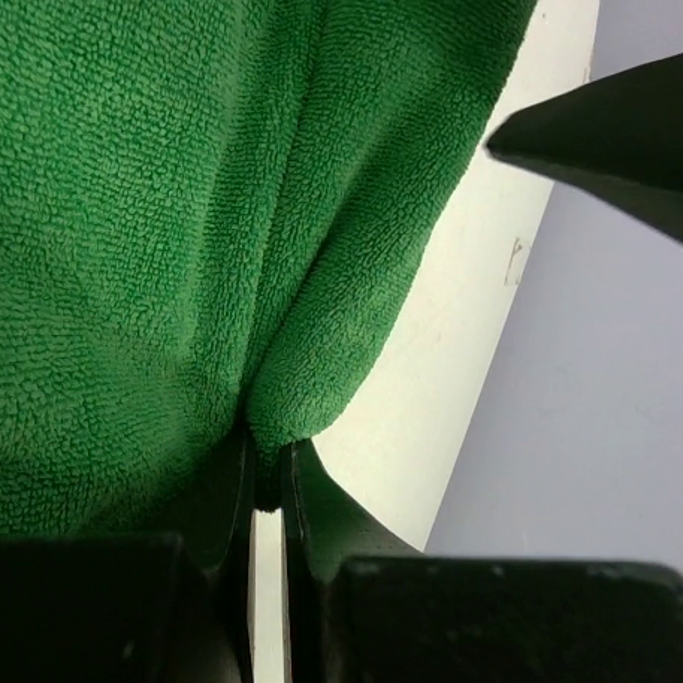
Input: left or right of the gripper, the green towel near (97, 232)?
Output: Left.
